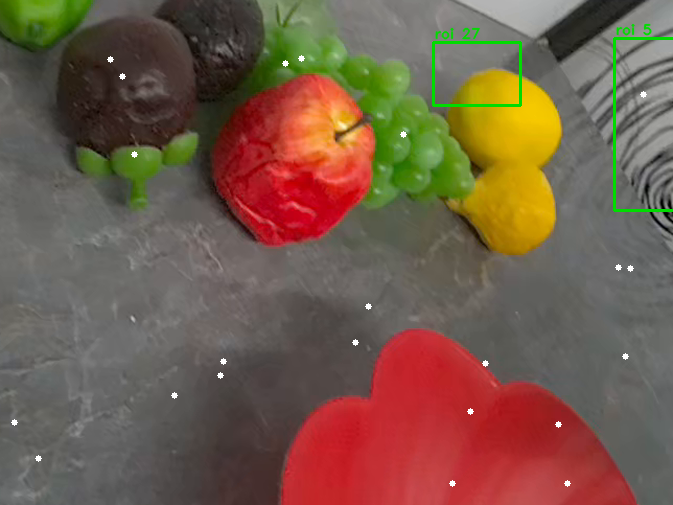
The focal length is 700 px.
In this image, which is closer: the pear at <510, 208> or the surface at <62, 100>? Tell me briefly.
Going with the surface at <62, 100>.
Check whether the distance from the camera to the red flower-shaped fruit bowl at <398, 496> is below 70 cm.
yes
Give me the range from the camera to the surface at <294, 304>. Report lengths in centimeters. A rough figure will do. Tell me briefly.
Depth: 35 cm.
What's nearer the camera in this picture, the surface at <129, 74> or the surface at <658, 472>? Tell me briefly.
The surface at <129, 74>, by the look of it.
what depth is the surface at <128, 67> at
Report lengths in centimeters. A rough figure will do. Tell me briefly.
26 cm or so.
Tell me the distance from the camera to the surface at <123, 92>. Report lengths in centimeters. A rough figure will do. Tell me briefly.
Around 26 cm.
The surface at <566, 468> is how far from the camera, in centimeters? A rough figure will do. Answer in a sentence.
The depth is 36 cm.
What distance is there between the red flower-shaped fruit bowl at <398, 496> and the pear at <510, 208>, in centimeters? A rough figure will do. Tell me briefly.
Somewhere around 22 cm.
